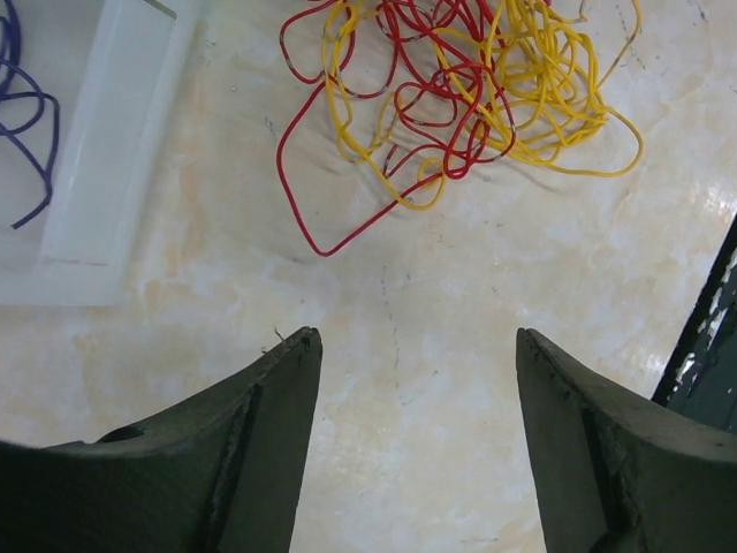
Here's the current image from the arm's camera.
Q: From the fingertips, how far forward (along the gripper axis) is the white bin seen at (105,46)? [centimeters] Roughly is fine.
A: About 7 cm, forward only.
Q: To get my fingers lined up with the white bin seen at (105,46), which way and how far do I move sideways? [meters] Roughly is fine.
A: It comes to 0.10 m left.
